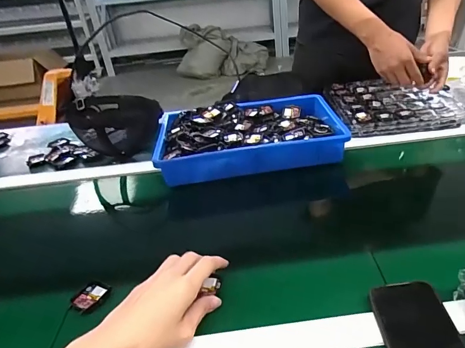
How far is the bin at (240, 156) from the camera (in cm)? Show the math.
Edges: (151, 159), (350, 131)
Real span ≈ 42.6 cm
Span in pixels = √((350 − 151)² + (159 − 131)²) = 201 px
Focal length ≈ 370 px
Depth = focal length × real span / span in pixels = 370 × 42.6 / 201 = 78.4 cm
